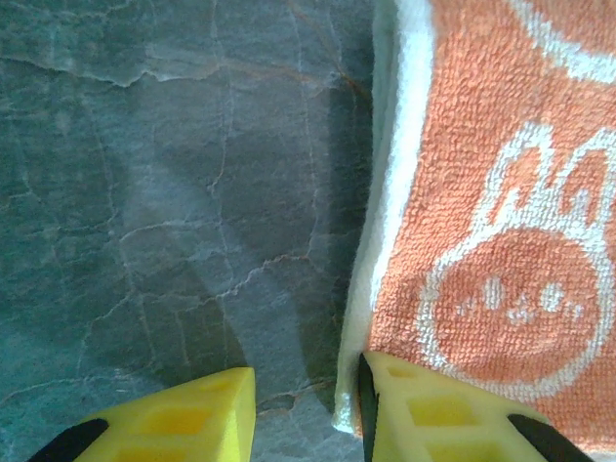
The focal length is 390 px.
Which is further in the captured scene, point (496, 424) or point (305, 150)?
point (305, 150)

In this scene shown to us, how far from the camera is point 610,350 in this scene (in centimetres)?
10.3

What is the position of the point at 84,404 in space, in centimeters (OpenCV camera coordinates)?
(-5.2, 4.0, 8.8)

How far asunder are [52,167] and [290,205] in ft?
0.169

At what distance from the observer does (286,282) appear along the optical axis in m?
0.093

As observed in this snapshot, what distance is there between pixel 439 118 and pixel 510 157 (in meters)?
0.020

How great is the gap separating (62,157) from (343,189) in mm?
62

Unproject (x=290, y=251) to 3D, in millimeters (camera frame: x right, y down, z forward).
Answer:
(-4, 5, 92)

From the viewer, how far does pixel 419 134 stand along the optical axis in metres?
0.088

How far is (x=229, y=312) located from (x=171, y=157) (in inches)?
1.49

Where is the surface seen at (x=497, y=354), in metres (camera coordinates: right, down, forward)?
(0.047, 0.031, 0.096)

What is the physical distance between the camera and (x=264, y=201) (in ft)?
0.292

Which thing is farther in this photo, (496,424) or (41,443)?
(41,443)

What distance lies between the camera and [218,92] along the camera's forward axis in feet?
0.275

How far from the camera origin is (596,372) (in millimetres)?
104

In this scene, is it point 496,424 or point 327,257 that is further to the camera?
point 327,257

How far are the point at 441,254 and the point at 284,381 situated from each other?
50 mm

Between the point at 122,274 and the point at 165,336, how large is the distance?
17 millimetres

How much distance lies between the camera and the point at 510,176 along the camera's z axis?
93mm

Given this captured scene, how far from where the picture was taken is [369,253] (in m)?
0.091

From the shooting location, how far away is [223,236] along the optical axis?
0.290ft
